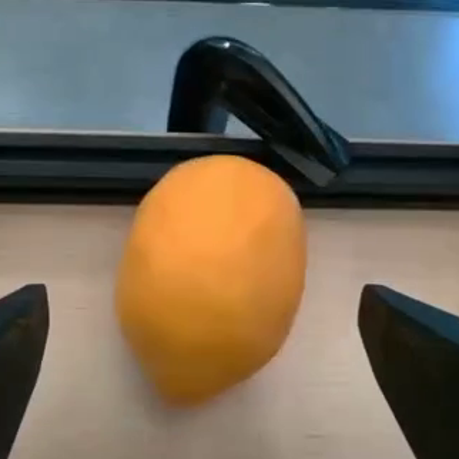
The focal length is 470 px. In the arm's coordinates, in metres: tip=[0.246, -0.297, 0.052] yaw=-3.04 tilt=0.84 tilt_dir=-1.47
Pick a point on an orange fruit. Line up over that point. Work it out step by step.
Orange fruit: pixel (211, 271)
Spot straight below the gripper: (205, 326)
Gap right in the picture ≈ 0.001 m
Gap up in the picture ≈ 0.014 m
Picture right, in the arm's axes = (cos(yaw), sin(yaw)) = (cos(-3.04), sin(-3.04)) = (-0.995, -0.101)
Picture up, in the arm's axes = (-sin(yaw), cos(yaw)) = (0.101, -0.995)
Move = gap right · picture right + gap up · picture up = 0.001 · (-0.995, -0.101) + 0.014 · (0.101, -0.995) = (0.000, -0.014) m
Target = tip + move = (0.246, -0.297) + (0.000, -0.014) = (0.246, -0.311) m
Length of the move = √(0.000² + (-0.014)²) = 0.014 m
Lined up already (within 0.02 m)? 0.014 < 0.02, so yes
